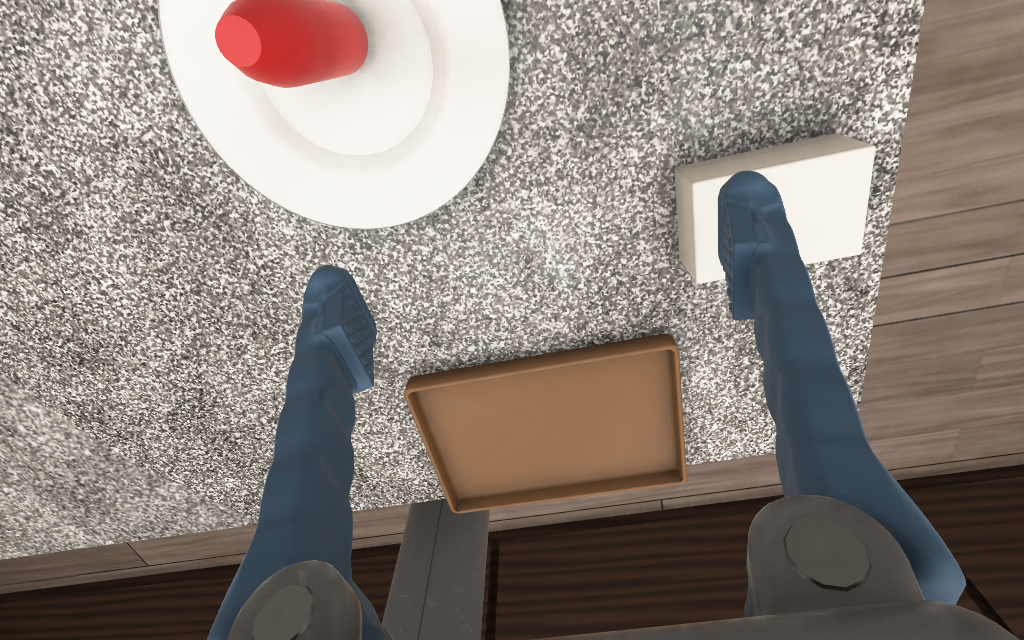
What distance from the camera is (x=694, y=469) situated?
1569mm

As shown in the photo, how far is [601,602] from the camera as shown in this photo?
142.1 cm

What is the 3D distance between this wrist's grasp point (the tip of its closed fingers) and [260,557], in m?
0.12

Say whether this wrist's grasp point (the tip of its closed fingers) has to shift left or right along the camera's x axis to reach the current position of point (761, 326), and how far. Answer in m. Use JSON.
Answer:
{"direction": "right", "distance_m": 0.052}

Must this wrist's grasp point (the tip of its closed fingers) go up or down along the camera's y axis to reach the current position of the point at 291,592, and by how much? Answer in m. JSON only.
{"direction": "down", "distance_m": 0.063}

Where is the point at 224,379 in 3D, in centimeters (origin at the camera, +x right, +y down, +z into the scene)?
(-29.0, 6.0, 50.0)

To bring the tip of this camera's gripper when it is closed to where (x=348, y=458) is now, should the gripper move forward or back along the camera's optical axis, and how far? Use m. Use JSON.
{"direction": "back", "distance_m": 0.051}

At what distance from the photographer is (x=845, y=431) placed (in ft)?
0.26

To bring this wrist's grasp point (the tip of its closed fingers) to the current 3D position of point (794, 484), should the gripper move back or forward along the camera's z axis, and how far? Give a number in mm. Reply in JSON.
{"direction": "back", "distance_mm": 95}

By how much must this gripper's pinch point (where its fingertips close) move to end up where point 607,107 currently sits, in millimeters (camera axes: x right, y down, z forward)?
(64, -136, 191)

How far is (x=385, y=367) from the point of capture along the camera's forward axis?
0.49 m

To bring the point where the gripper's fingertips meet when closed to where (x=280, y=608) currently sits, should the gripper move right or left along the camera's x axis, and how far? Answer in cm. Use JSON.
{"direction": "left", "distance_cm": 4.2}

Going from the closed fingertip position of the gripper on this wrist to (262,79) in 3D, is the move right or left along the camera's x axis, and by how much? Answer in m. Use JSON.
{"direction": "left", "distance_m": 0.128}

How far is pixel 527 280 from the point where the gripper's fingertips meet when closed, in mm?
263

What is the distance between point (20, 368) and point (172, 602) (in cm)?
171.3

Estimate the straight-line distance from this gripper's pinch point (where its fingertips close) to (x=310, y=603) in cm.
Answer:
12.5

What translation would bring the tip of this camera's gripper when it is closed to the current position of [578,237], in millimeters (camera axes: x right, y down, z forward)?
(49, -48, 242)

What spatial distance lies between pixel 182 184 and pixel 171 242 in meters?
0.06

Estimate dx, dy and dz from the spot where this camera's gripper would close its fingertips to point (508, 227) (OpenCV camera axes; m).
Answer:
(-0.010, -0.056, 0.239)

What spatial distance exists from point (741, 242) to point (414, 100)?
0.30m
